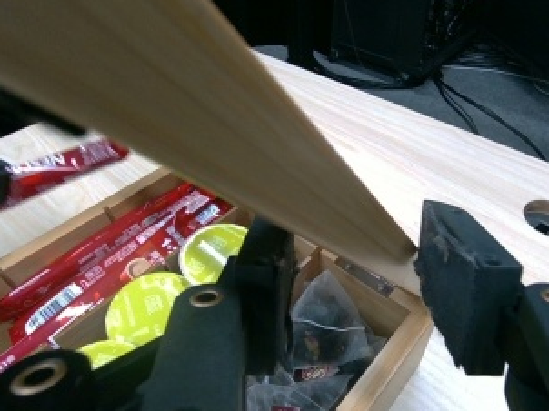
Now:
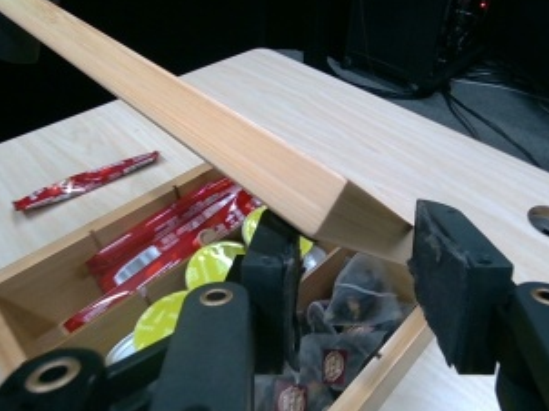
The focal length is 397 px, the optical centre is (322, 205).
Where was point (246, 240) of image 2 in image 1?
[183, 270]
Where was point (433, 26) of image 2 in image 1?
[420, 11]
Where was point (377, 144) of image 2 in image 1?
[353, 141]
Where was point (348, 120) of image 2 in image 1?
[321, 117]
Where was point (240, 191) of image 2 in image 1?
[180, 210]
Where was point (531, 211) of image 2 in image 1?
[527, 207]
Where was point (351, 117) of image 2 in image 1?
[325, 112]
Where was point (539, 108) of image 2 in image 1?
[534, 90]
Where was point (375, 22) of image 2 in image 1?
[360, 11]
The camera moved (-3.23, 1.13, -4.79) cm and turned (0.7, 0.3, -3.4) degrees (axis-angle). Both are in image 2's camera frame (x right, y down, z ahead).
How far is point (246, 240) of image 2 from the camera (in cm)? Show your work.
Same point in image 1: (183, 270)
Lens distortion: small
With the camera's turn undone = (183, 270) rotated by (-0.7, -0.3, 3.4) degrees = (177, 267)
Shift in x = 177 - 246 = -69 px
Pixels from centre = 177 - 322 = -145 px
Depth = (focal length · move right - pixels from centre · move ahead) / shift = (397 · (-3.23) - (-145) · (-4.79)) / (-69) = (-1282.31 - 694.55) / (-69) = -1976.86 / (-69) = 28.7 cm
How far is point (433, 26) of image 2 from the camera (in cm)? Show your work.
Same point in image 1: (420, 11)
Lens distortion: small
With the camera's turn undone = (420, 11) rotated by (-0.7, -0.3, 3.4) degrees = (428, 23)
Shift in x = 428 - 433 = -5 px, too small to triangulate
Depth ≈ 160.0 cm
